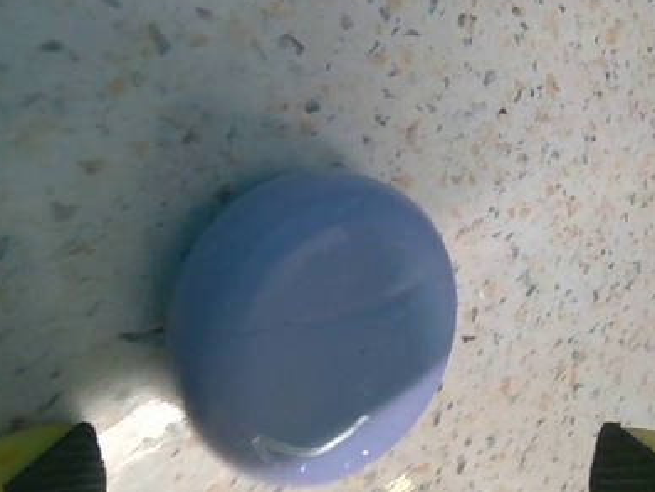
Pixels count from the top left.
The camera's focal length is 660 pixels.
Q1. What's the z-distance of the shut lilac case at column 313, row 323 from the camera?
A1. 95 millimetres

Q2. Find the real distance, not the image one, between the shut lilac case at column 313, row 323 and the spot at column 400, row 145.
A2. 42 millimetres

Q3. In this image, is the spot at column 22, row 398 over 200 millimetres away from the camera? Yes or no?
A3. no

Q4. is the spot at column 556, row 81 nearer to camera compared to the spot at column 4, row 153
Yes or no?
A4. no

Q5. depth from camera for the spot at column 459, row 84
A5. 125 millimetres

